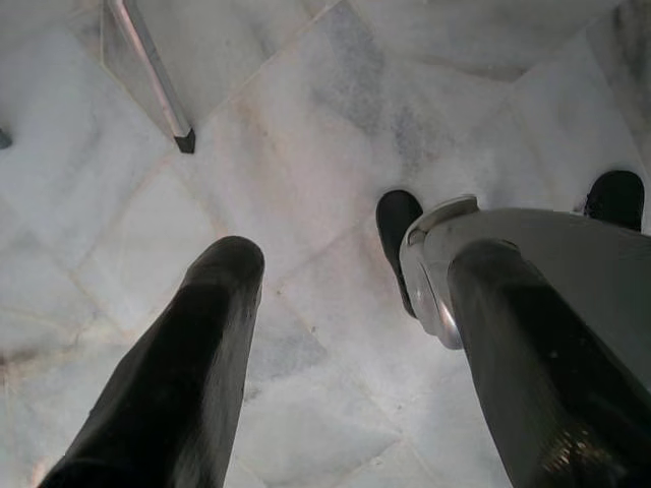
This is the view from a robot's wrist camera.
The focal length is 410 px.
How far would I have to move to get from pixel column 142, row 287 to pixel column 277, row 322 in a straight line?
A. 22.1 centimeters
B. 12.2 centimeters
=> A
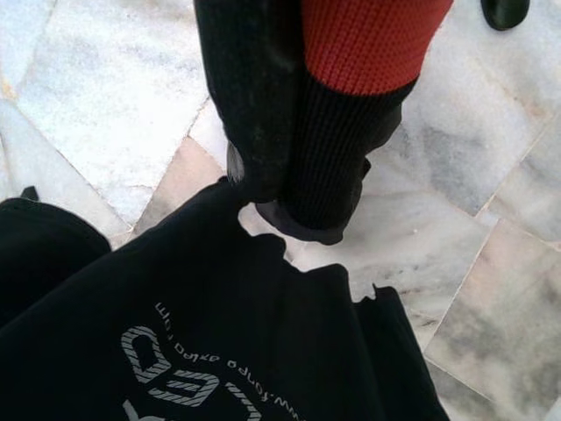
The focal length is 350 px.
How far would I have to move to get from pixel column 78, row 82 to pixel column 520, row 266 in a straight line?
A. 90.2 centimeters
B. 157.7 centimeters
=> A
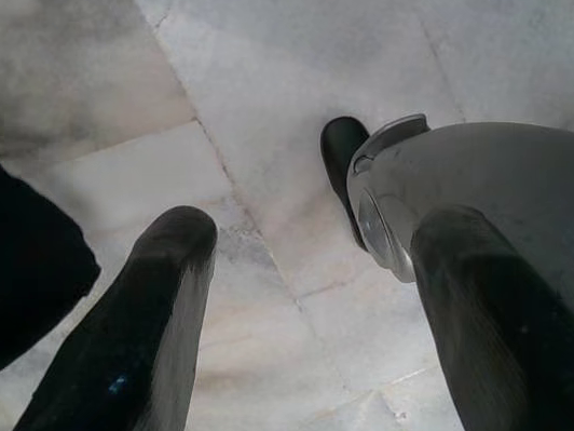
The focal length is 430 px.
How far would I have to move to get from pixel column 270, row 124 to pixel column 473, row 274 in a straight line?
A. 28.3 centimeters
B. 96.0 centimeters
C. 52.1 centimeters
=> C
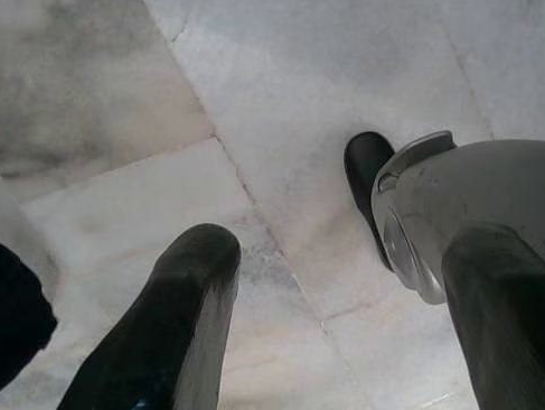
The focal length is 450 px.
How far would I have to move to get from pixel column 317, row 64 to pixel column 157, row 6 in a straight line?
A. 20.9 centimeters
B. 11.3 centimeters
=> A
